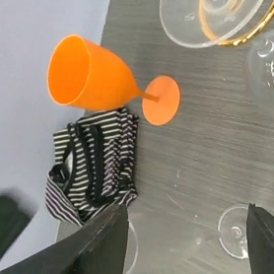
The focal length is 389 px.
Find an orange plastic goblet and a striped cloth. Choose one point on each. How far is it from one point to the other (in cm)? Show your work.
Orange plastic goblet: at (104, 85), depth ≈ 44.8 cm
Striped cloth: at (91, 169), depth ≈ 64.1 cm
Gap in the image plane ≈ 11.7 cm
Depth gap = 64.1 - 44.8 = 19.3 cm
Total distance = √(gap in the image plane² + depth gap²) = √(11.7² + 19.3²) = 22.6 cm
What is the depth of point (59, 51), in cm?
46.7
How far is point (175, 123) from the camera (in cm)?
56.2
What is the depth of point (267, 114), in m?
0.473
